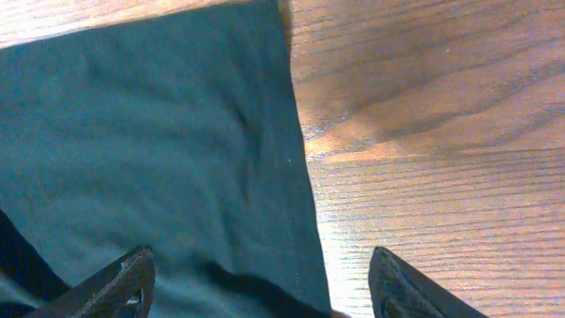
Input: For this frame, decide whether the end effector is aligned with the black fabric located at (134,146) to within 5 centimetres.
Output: No
